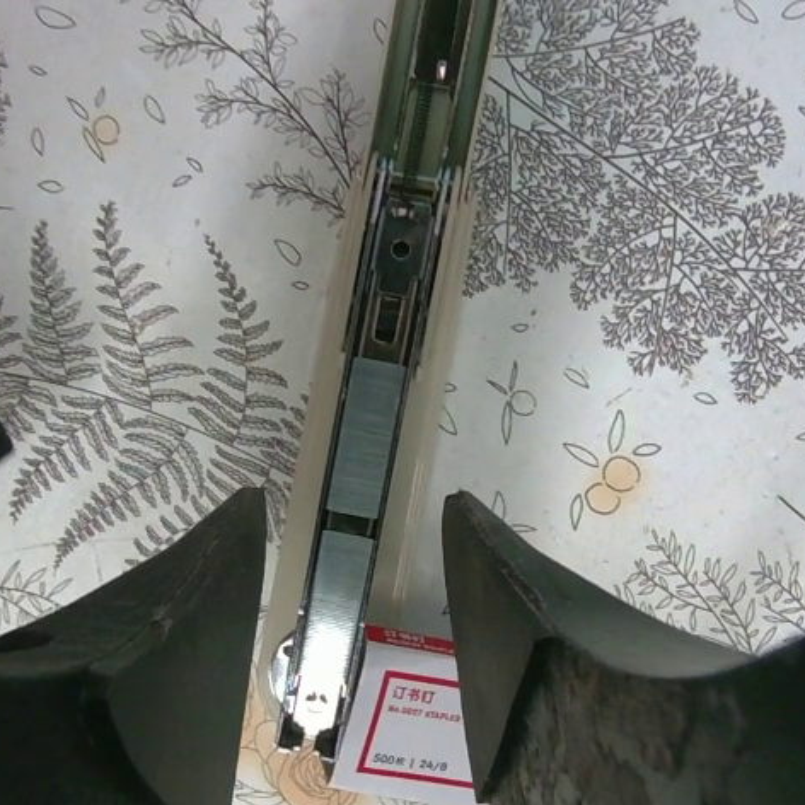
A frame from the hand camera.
- How far apart are the jaw tips and the stapler @ (393,311) in cm?
- ~4.4 cm
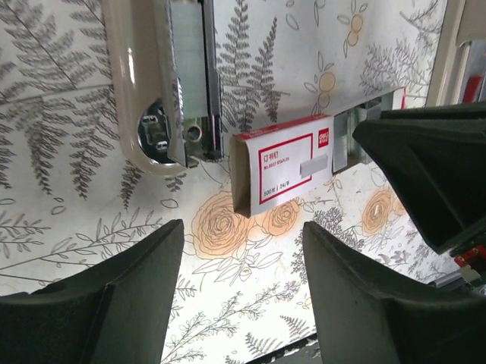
- How far apart are the jaw tips and the box @ (281,153) in cm?
- ~3.9 cm
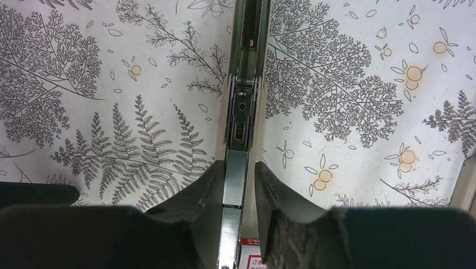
- How far apart are the jaw tips and the stapler in cm?
- ~2.5 cm
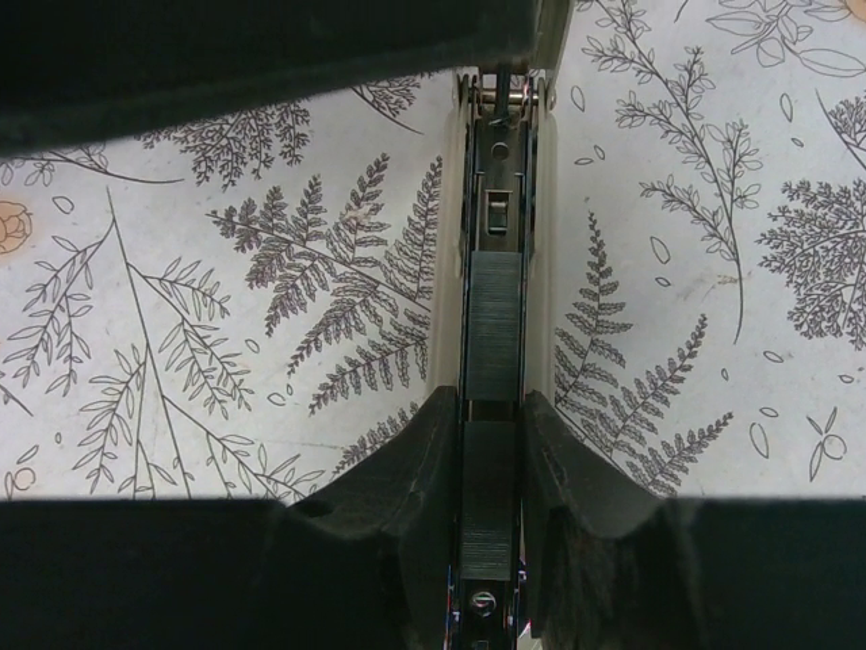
- How far apart are the jaw tips and the stapler in cm?
- ~3.6 cm
